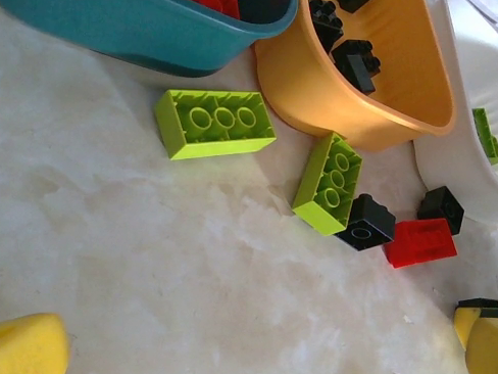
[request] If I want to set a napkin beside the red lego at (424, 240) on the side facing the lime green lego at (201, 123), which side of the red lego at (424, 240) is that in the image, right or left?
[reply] left
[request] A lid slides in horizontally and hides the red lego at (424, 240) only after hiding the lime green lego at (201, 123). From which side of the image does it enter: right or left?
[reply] left
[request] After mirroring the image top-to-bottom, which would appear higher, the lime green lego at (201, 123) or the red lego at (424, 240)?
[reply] the red lego
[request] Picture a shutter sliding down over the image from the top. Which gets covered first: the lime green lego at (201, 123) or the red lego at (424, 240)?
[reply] the lime green lego
